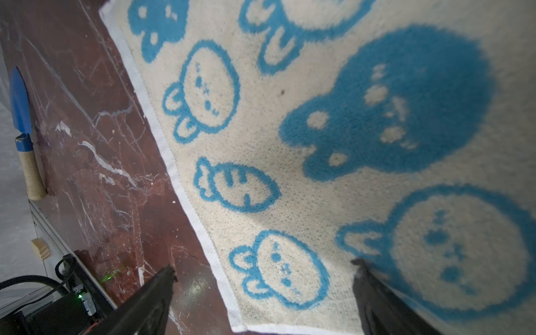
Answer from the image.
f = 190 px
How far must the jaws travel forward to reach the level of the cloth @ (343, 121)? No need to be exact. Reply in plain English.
Moving straight along its axis, the tool tip reaches the level of the cloth after 2 centimeters.
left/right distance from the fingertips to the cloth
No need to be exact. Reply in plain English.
The TCP must translate sideways to align with the cloth, by 4 centimeters right.
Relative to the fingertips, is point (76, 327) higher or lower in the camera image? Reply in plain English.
In the camera image, point (76, 327) appears lower than the fingertips.
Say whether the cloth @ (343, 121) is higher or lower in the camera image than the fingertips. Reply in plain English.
The cloth @ (343, 121) is higher in the camera image.
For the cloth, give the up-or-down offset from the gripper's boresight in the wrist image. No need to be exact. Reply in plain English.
The gripper's vertical error to the cloth, expressed in its own frame, is 7 centimeters up.
